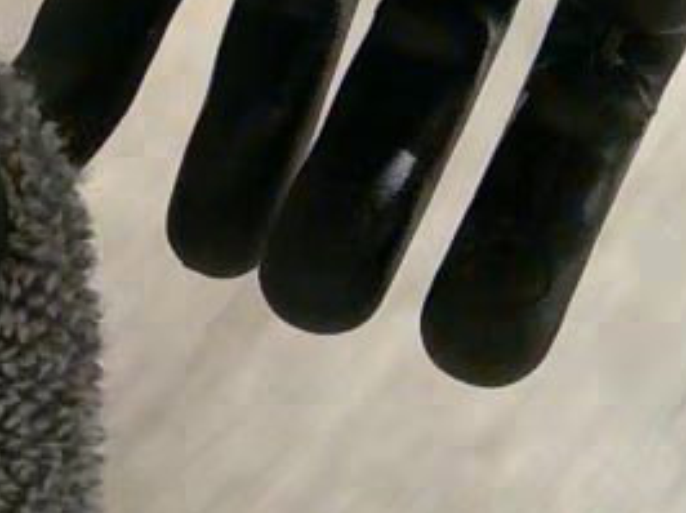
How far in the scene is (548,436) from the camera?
0.598 metres

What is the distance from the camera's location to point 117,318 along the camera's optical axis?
1.982 ft

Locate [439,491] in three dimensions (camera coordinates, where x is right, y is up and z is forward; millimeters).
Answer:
(53, -132, 577)

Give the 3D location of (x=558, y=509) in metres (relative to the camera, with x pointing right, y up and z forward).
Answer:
(0.118, -0.141, 0.579)

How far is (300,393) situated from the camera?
0.595 m

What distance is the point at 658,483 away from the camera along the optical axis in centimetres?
59.3

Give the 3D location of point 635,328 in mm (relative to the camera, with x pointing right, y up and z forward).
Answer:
(171, -44, 635)

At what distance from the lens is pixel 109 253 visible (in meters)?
0.623

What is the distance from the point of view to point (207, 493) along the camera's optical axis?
562 millimetres

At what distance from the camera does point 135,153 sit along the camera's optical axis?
65.7 cm

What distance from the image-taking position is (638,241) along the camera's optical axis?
0.663 m

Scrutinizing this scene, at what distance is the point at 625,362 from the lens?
2.048 ft
